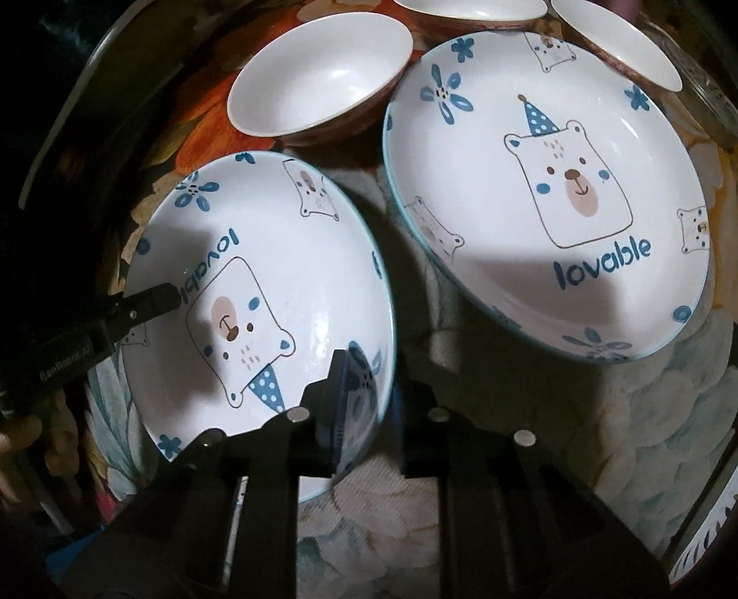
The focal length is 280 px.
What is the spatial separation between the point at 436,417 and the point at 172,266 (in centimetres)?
18.2

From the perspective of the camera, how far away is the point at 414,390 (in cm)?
9.2

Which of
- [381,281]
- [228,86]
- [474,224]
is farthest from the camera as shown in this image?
[228,86]

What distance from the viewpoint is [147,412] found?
132 mm

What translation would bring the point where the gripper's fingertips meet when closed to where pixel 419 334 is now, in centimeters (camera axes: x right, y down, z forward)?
(2.5, -1.7, 0.2)

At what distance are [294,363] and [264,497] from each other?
0.299ft

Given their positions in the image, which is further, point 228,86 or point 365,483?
point 228,86

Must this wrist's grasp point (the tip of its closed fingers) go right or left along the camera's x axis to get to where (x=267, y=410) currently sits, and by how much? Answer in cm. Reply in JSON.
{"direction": "left", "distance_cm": 5.4}

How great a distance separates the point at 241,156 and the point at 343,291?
89mm

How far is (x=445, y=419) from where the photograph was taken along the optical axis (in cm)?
7.5

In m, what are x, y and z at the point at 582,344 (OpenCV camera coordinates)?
(0.086, 0.020, 0.086)

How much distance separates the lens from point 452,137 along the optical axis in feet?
0.420

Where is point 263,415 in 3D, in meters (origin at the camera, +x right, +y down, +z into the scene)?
(-0.055, 0.067, 0.138)

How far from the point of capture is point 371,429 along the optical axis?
9.5 cm

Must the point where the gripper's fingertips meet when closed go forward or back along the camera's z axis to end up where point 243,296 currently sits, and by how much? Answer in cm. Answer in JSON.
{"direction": "forward", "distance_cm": 2.1}

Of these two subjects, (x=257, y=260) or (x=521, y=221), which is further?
(x=257, y=260)

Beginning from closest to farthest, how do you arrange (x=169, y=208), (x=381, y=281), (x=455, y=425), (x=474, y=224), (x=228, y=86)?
1. (x=455, y=425)
2. (x=381, y=281)
3. (x=474, y=224)
4. (x=169, y=208)
5. (x=228, y=86)

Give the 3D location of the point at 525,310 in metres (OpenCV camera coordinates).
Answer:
(0.069, 0.007, 0.107)

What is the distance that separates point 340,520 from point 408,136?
210 millimetres

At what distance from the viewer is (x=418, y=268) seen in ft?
0.444

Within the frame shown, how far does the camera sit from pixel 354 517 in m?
0.125

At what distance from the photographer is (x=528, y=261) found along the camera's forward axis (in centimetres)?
11.4

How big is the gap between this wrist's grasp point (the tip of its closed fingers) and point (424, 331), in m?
0.033

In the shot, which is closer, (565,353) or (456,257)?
(565,353)

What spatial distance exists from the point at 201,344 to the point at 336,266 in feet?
0.337

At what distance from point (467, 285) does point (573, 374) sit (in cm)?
8.1

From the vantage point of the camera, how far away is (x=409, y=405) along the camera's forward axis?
8.3cm
